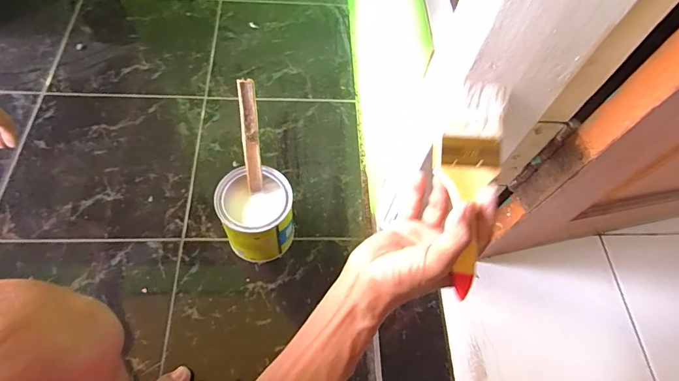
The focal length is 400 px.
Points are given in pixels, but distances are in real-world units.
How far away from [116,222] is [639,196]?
0.80 metres

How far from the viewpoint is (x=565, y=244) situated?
0.67m

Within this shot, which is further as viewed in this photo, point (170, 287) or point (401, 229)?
point (170, 287)

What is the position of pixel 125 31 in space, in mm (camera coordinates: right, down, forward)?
(-464, -344, 856)

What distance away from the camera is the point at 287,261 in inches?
24.97

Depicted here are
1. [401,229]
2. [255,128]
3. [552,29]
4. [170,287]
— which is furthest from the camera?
[170,287]

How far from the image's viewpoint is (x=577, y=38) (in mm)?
288

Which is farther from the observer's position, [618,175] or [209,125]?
[209,125]

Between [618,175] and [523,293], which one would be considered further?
[523,293]

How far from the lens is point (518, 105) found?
14.14 inches

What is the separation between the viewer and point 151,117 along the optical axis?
0.75 metres

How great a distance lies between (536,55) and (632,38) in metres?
0.07

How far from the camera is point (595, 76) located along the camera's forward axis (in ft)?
1.10

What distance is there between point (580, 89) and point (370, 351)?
1.399 feet

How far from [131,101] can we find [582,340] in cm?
88.0

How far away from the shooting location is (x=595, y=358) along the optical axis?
57.8cm

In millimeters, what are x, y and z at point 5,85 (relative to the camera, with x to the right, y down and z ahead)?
(-641, -202, 760)

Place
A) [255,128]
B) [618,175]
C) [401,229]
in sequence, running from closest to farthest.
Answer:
[401,229] → [618,175] → [255,128]

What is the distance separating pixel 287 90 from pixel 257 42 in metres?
0.15

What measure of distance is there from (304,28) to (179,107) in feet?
1.10

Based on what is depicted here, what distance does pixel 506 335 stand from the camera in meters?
0.59

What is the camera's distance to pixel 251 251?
0.59 m

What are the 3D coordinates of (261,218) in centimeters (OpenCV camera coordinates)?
(-11.3, 4.0, 57.2)
